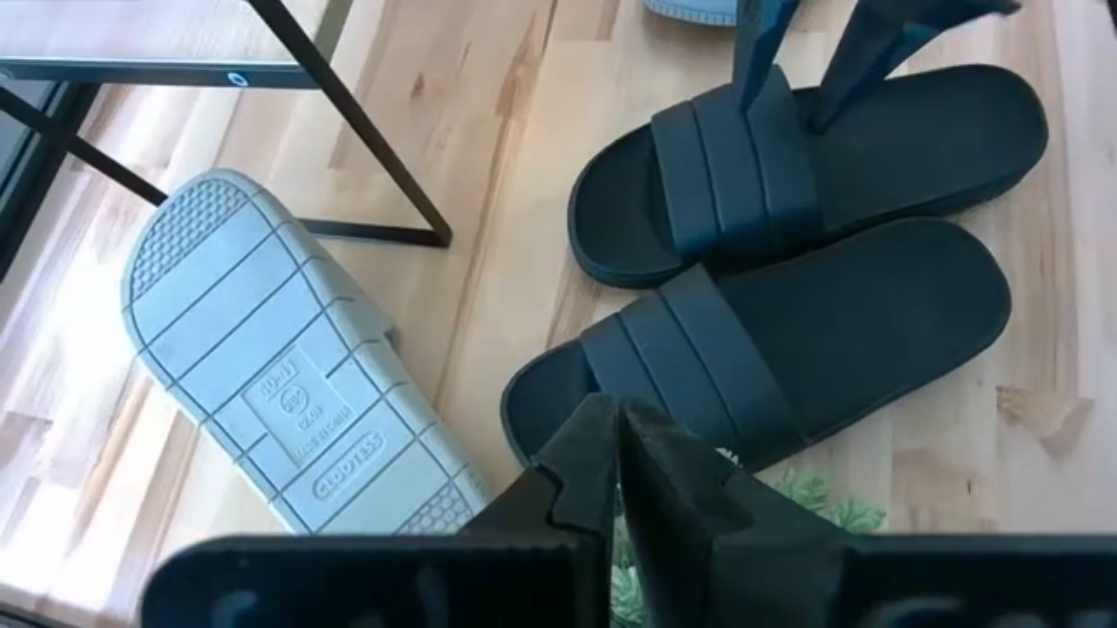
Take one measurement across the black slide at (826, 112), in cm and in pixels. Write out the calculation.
Real size ~ 22.0 cm
Endpoints: (578, 181), (992, 66)
Size in pixels = sqrt((992 - 578)**2 + (181 - 66)**2) = 430 px
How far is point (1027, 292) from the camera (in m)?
0.277
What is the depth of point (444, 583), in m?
0.035
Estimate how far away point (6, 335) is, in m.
0.383
